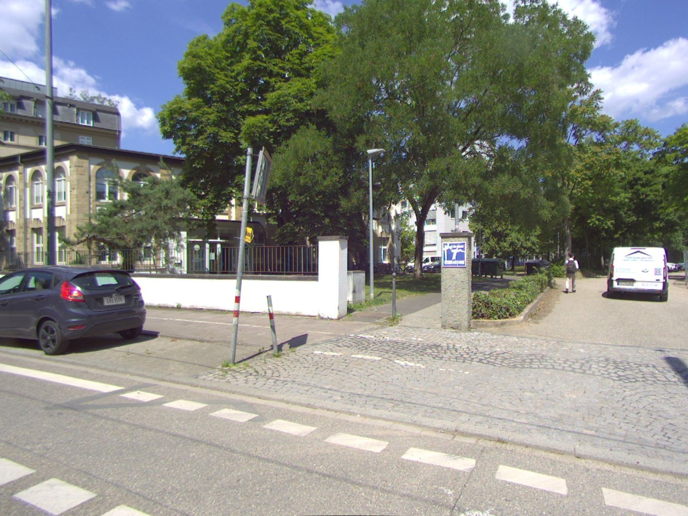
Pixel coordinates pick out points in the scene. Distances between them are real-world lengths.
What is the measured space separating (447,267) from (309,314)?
3584 millimetres

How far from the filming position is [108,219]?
1999cm

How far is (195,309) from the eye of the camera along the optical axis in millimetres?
11903

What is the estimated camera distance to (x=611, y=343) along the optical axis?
23.4 ft

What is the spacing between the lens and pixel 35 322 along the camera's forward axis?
293 inches

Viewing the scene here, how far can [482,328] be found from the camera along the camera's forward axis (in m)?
8.60

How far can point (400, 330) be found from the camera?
8389 millimetres

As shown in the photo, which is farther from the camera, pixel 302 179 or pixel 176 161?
pixel 176 161

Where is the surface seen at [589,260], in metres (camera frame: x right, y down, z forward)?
(23.68, 0.27, 40.35)

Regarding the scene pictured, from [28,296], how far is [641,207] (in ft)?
151

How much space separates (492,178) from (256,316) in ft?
31.0

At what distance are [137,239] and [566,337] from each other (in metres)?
19.4

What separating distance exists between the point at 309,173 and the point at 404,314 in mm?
12189

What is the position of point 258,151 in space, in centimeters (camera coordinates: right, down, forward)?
(-118, -142, 590)

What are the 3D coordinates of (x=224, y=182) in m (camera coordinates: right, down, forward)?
(-6.21, -3.78, 22.25)

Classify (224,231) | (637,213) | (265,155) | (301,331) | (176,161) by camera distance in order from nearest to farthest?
(265,155) < (301,331) < (176,161) < (224,231) < (637,213)

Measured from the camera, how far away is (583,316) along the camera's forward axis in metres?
10.2

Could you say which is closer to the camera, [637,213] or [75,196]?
[75,196]

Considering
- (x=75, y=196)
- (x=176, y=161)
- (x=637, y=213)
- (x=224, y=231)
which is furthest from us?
(x=637, y=213)

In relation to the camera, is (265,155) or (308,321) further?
(308,321)

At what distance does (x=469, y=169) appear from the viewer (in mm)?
14619

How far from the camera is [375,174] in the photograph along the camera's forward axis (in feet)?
53.5

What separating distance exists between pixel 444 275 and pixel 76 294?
6885 millimetres
